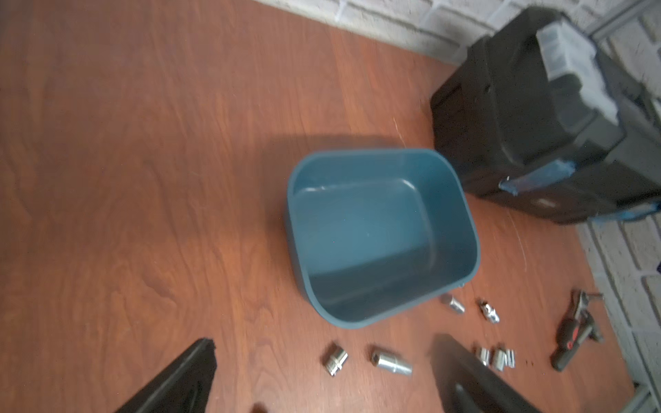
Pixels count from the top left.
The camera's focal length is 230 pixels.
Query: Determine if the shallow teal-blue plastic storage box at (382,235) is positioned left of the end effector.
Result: No.
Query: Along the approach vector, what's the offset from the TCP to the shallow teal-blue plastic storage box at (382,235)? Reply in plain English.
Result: Something like 20.7 cm.
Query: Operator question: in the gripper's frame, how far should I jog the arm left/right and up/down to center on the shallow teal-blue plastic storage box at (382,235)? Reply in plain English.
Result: Go 7.7 cm to the right and 8.6 cm down.
